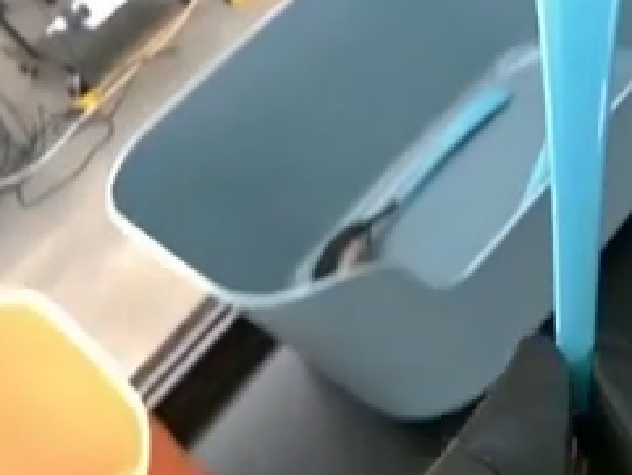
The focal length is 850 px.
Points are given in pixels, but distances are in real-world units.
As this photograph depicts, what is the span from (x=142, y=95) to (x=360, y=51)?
2.794 metres

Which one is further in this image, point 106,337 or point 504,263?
point 106,337

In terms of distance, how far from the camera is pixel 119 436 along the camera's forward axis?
0.423 meters

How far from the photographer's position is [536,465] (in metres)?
0.068

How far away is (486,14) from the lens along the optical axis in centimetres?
49.9

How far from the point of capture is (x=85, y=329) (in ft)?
7.720

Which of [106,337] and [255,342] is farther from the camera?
[106,337]

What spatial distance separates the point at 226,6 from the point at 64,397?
306.5cm

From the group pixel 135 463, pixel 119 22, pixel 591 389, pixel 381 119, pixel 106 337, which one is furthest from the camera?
pixel 119 22

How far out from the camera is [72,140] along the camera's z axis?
3.214 meters

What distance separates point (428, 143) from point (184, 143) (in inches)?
5.76

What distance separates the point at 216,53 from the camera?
3.082 meters

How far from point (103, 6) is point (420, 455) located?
3450mm

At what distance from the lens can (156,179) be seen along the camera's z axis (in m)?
0.419

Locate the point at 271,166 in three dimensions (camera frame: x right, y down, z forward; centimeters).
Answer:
(-2.1, -3.7, 45.9)

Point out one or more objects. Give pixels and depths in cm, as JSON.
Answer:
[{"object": "blue bin", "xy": [428, 192], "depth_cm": 47.2}, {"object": "teal-handled spoon", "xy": [578, 32], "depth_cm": 8.6}]

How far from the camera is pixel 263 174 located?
0.456m

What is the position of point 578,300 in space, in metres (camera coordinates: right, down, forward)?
(0.031, 0.007, 0.096)
